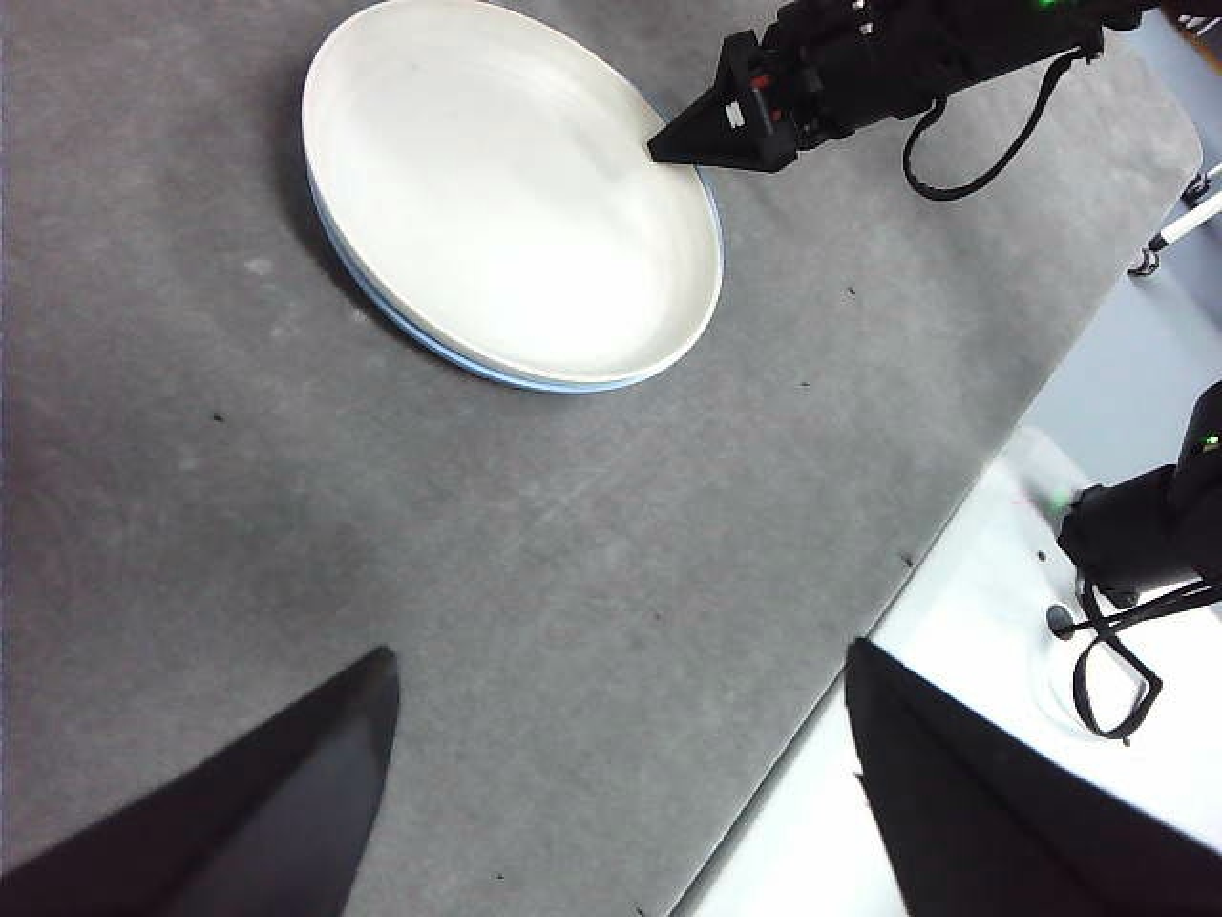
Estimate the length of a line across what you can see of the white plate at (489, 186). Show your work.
Actual span ≈ 20.4 cm
Edge pixels: (311, 66), (702, 327)
Span in pixels = √((702 - 311)² + (327 - 66)²) = 470 px
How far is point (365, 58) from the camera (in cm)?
39.1
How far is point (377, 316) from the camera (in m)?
0.372
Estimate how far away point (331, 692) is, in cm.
10.5
